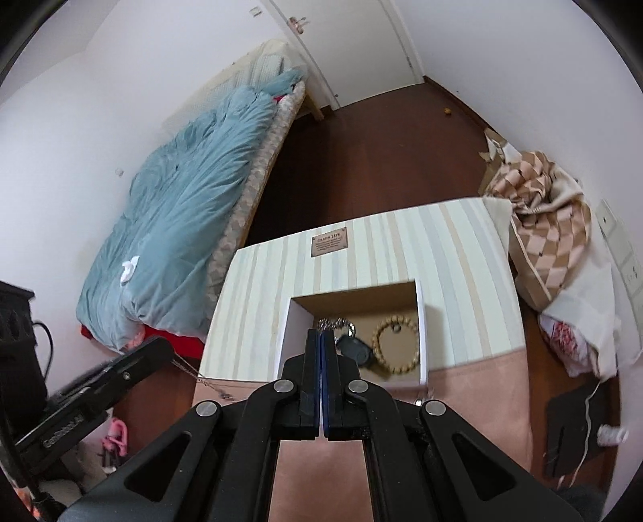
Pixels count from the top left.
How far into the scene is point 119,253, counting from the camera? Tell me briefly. Close to 109.6 cm.
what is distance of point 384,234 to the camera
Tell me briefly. Approximately 41.9 cm.
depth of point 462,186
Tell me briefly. Roughly 93.6 cm from the viewpoint.
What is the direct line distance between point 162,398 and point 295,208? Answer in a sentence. I get 138.2 cm.
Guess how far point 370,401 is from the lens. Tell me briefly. 7.2 cm, roughly.
